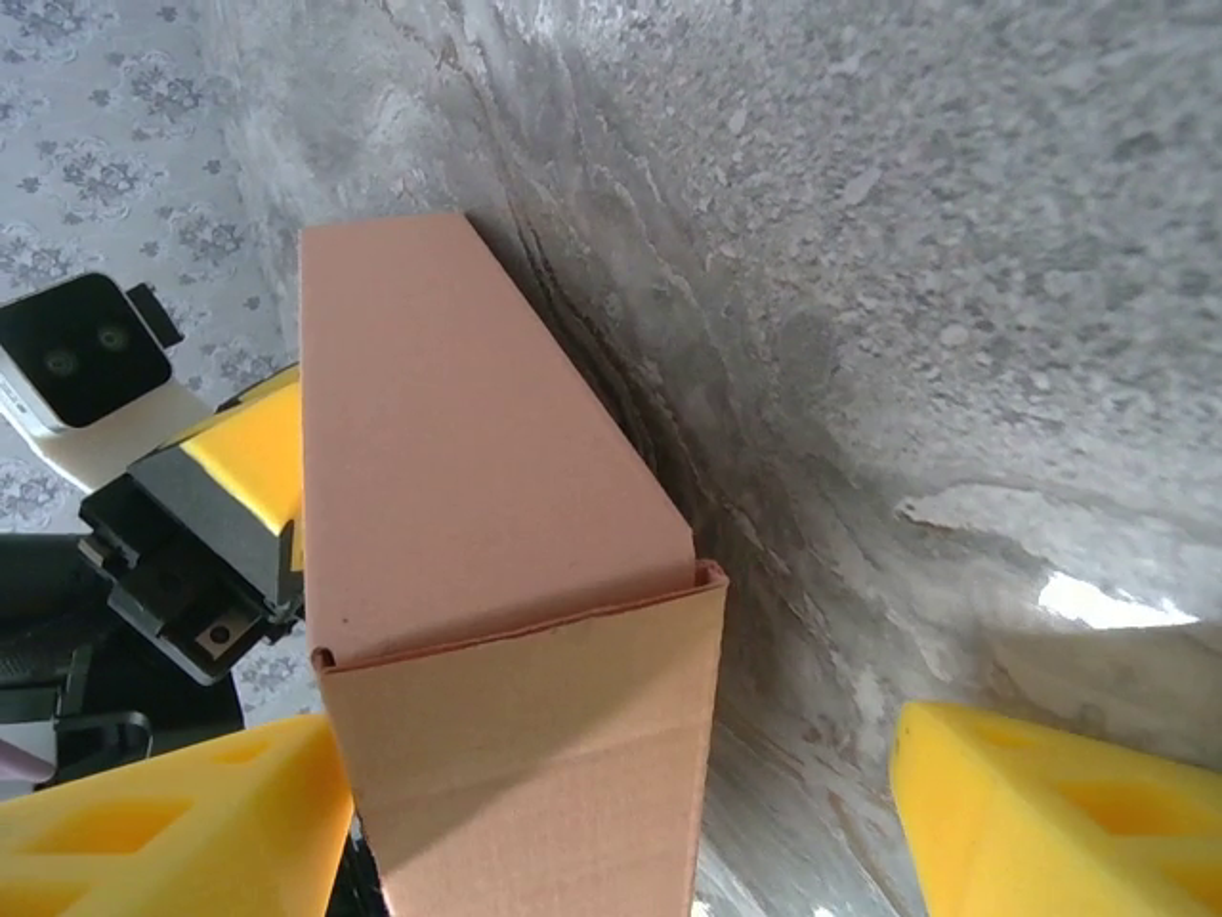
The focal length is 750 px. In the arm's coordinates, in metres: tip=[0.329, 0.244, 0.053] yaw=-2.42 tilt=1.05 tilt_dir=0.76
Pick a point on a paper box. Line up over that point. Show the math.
Paper box: pixel (516, 606)
Where the gripper would land: (622, 741)
Error right in the image ≈ -0.003 m
Error up in the image ≈ 0.024 m
Image right, in the arm's axes = (cos(yaw), sin(yaw)) = (cos(-2.42), sin(-2.42)) = (-0.751, -0.661)
Image up, in the arm's axes = (-sin(yaw), cos(yaw)) = (0.661, -0.751)
Move = error right × image right + error up × image up = -0.003 × (-0.751, -0.661) + 0.024 × (0.661, -0.751) = (0.018, -0.016) m
Target = tip + move = (0.329, 0.244) + (0.018, -0.016) = (0.347, 0.228) m
Length of the move = √(0.018² + (-0.016)²) = 0.024 m
Lined up before moving (within 0.02 m)? 0.024 ≥ 0.02, so no
